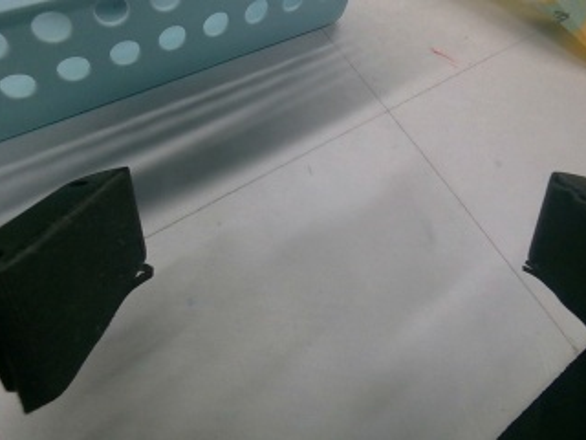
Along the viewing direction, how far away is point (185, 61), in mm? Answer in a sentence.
The distance from the camera to point (185, 61) is 138 millimetres.
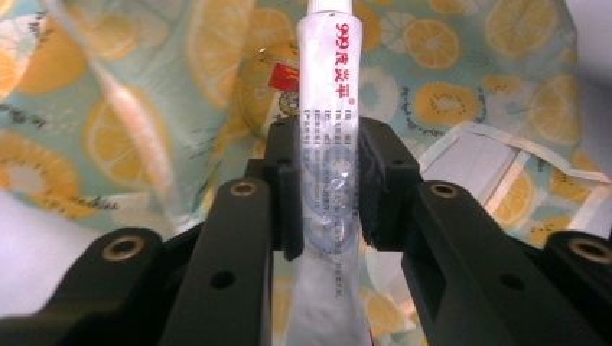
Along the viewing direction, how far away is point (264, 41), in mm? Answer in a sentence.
The distance from the camera to point (264, 41) is 220 millimetres.
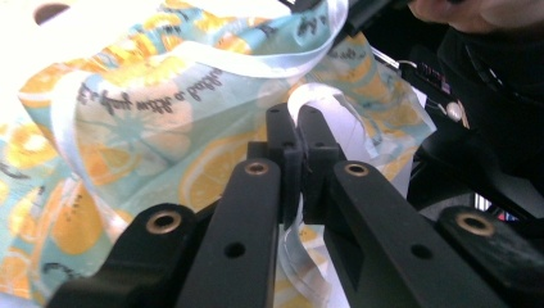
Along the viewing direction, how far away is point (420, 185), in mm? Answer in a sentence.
The distance from the camera to point (420, 185) is 417 millimetres.
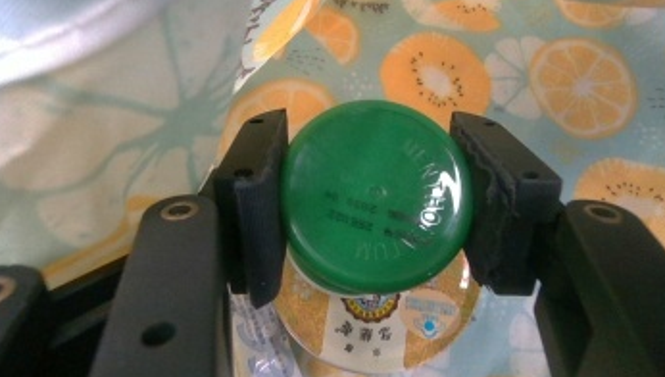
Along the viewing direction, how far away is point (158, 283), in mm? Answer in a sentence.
The distance from the camera to point (158, 283) is 58 millimetres.
